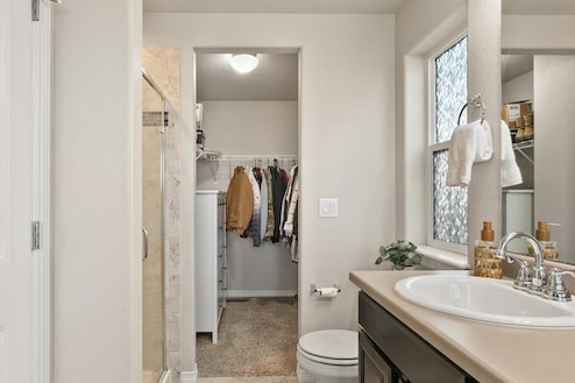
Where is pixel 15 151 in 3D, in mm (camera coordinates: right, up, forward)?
(-804, 117, 973)

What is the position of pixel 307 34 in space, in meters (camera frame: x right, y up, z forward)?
(0.13, 1.05, 2.39)

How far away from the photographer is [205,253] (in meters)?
2.86

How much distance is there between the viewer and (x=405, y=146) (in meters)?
2.32

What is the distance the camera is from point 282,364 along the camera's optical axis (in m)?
2.54

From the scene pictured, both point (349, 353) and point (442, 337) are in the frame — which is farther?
point (349, 353)

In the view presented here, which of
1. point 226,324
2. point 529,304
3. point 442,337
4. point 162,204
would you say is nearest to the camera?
point 442,337

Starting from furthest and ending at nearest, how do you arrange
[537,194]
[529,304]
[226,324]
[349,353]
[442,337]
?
[226,324], [349,353], [537,194], [529,304], [442,337]

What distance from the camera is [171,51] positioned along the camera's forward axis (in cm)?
230

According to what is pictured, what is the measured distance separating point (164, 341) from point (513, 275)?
76.5 inches

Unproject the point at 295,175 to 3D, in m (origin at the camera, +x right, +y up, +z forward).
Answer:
(0.07, 0.17, 3.75)

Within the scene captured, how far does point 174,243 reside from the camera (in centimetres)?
229

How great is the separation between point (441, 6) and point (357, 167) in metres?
1.00

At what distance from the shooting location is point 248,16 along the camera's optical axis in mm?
2337

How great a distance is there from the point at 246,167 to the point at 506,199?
297 centimetres

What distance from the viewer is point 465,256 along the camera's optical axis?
1.91 meters

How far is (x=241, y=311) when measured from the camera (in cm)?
372

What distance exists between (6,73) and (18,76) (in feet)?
0.14

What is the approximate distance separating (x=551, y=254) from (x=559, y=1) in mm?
858

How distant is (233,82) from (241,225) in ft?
4.95

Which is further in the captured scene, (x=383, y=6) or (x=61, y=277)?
(x=383, y=6)

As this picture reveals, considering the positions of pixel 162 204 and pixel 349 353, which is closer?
pixel 349 353

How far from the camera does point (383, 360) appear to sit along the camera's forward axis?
1209 mm
